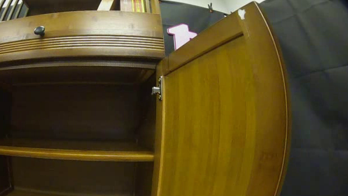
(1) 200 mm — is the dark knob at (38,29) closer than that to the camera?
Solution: no
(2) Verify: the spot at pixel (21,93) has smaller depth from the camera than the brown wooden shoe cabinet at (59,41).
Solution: no
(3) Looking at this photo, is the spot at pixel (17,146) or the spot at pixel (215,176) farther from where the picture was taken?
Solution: spot at pixel (17,146)
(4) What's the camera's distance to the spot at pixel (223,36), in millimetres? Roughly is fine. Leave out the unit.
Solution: 228
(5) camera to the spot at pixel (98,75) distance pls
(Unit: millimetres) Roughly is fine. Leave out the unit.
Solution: 502
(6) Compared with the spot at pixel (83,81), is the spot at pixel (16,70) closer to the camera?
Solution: yes
